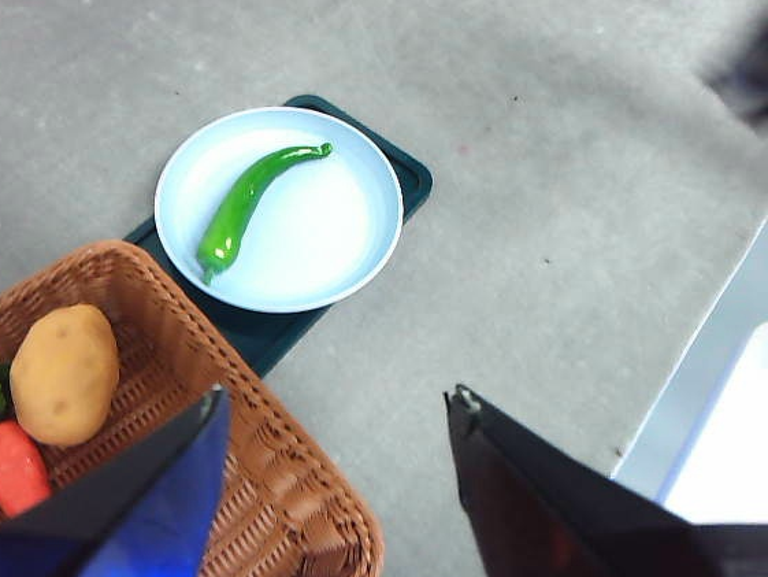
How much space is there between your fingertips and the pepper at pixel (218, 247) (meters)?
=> 0.376 m
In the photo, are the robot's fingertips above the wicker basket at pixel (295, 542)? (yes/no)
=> yes
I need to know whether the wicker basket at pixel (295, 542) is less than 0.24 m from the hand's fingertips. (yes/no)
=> no
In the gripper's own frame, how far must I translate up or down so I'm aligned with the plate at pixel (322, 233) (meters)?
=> down 0.073 m
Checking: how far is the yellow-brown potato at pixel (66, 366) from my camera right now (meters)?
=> 0.385 m
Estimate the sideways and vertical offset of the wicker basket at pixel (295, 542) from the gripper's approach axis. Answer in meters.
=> left 0.030 m, down 0.227 m
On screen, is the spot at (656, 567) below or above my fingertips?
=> below
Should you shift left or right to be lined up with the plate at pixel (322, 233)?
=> left
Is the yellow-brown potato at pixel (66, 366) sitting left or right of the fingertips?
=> left
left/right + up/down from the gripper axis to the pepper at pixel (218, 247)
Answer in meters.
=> left 0.096 m, down 0.073 m
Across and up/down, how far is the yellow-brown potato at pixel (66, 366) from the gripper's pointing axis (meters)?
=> left 0.170 m, down 0.113 m
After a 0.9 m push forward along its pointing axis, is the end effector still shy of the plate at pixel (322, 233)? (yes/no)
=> no
